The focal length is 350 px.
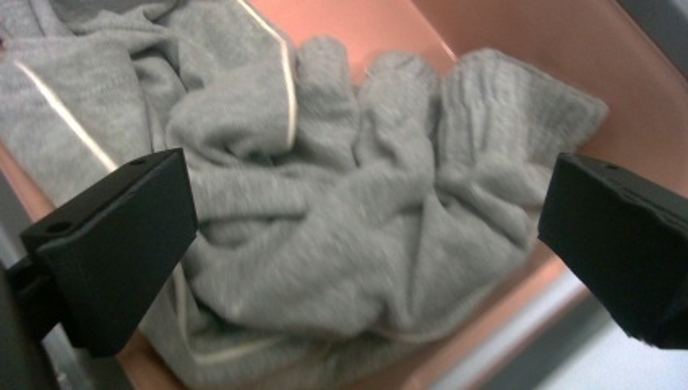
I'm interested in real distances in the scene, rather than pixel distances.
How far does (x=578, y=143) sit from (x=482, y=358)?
95 millimetres

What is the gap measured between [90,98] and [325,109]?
3.02 inches

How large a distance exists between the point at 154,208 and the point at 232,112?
48mm

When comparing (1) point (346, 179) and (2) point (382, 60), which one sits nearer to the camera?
(1) point (346, 179)

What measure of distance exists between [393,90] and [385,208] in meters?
0.056

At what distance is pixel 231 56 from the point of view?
0.160 metres

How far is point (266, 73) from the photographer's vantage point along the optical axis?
0.120 m

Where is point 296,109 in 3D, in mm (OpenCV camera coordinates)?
(-17, -30, 122)

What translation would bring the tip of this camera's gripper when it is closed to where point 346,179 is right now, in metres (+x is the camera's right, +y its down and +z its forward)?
(-0.004, 0.000, 0.004)

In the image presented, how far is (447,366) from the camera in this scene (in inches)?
4.61

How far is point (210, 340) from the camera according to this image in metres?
0.107

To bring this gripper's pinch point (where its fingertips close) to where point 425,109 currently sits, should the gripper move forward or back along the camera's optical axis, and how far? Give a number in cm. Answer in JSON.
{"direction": "forward", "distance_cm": 3.8}

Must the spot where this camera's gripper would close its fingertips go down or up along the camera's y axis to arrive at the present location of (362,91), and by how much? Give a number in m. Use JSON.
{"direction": "up", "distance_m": 0.038}

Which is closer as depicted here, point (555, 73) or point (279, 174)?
point (279, 174)

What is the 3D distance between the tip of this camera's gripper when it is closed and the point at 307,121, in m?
0.032

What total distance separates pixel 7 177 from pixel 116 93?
3.9cm

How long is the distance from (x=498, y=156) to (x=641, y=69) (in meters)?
0.056

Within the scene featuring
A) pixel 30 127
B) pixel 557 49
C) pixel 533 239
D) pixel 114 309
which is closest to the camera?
pixel 114 309

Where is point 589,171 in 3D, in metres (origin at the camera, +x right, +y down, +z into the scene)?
(0.052, -0.005, 0.074)

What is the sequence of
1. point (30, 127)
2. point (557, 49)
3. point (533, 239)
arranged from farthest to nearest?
point (557, 49), point (533, 239), point (30, 127)

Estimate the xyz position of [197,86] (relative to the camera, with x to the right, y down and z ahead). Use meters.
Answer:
(-0.061, -0.045, 0.145)

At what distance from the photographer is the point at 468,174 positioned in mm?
123

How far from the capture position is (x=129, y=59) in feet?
0.399

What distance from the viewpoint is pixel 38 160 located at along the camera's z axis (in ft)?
0.327

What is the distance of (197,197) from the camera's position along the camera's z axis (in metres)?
0.106

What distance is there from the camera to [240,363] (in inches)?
4.19

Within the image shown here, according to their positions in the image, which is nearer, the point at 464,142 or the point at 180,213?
the point at 180,213
